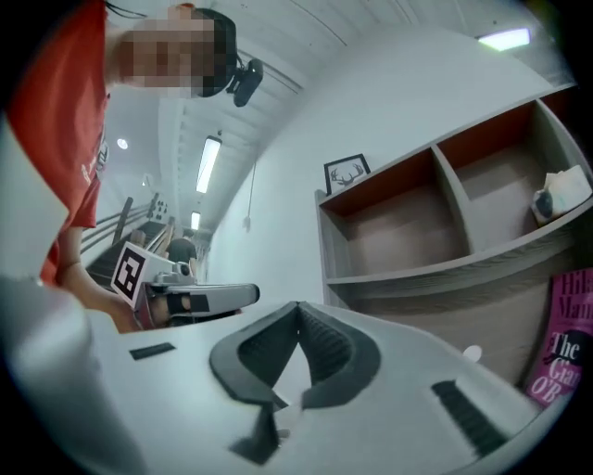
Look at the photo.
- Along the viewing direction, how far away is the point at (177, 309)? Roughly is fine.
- 11 centimetres
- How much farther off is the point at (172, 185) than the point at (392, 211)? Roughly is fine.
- 191 centimetres
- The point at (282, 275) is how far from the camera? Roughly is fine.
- 72 centimetres
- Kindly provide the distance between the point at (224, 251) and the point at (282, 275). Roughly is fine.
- 170 centimetres
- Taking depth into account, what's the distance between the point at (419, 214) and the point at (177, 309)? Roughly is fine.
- 48 centimetres
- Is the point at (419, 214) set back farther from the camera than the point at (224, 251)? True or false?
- false
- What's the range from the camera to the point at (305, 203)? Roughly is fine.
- 68 centimetres
